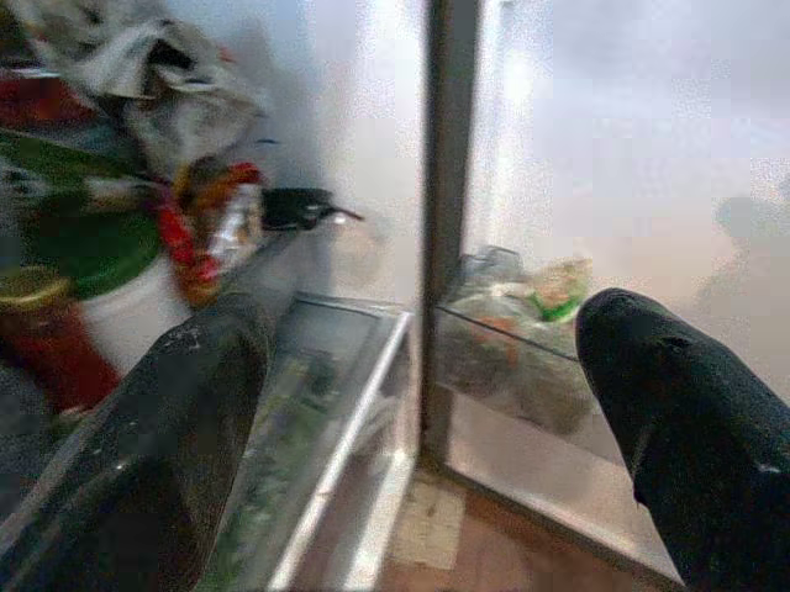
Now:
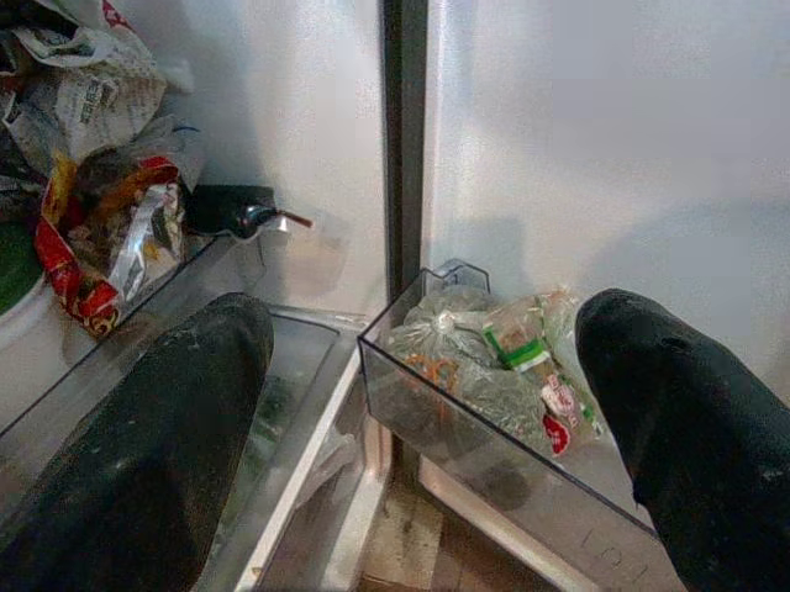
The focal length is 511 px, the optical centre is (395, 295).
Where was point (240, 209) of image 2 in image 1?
[303, 207]
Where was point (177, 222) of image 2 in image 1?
[258, 215]
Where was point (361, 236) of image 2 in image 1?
[401, 232]
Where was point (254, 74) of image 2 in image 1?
[322, 99]
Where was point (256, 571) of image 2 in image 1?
[323, 496]
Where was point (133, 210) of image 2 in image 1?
[226, 203]
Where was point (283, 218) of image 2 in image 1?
[340, 214]
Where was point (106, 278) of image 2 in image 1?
[210, 254]
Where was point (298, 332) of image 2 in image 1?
[342, 318]
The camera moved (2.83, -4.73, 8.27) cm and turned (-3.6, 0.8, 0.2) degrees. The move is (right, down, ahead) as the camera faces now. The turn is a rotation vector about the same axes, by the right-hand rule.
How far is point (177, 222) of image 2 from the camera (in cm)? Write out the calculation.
Match in image 1: (258, 215)
Lens distortion: small
Without the rotation = (258, 215) rotated by (3.6, -0.8, -0.2) degrees = (248, 182)
Disparity in x = 248 - 177 = 71 px
Pixels from centre = 248 - 395 = -147 px
Depth = (focal length * move right - pixels from centre * move ahead) / disparity = (511 * 2.83 - (-147) * 8.27) / 71 = (1446.13 - (-1215.69)) / 71 = 2661.82 / 71 = 37.5 cm
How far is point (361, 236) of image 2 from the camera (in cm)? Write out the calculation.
Match in image 1: (401, 232)
Lens distortion: small
Without the rotation = (401, 232) rotated by (3.6, -0.8, -0.2) degrees = (394, 199)
Disparity in y = 199 - 236 = -37 px
Pixels from centre = 199 - 295 = -96 px
Depth = (focal length * move down - pixels from centre * move ahead) / disparity = (511 * (-4.73) - (-96) * 8.27) / (-37) = (-2417.03 - (-793.92)) / (-37) = -1623.11 / (-37) = 43.9 cm
